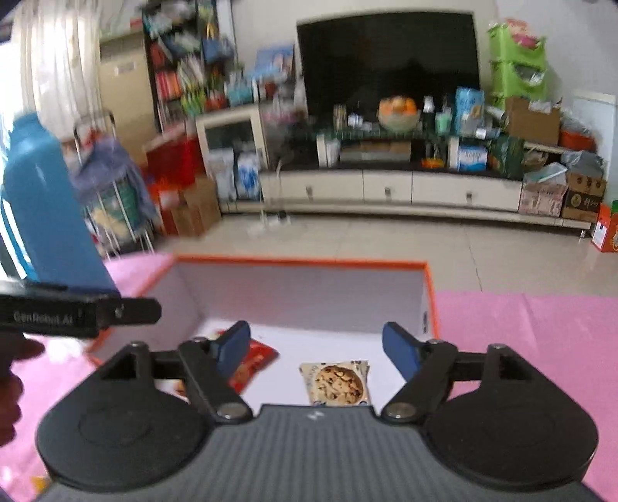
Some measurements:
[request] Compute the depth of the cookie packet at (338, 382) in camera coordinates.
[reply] Approx. 24.1 cm
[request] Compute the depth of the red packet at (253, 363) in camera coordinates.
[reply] Approx. 28.7 cm
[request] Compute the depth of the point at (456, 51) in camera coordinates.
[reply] Approx. 107.2 cm
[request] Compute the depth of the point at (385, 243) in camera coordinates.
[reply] Approx. 127.3 cm
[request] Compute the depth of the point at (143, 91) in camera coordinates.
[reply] Approx. 169.8 cm
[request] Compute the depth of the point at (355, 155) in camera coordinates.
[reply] Approx. 140.0 cm
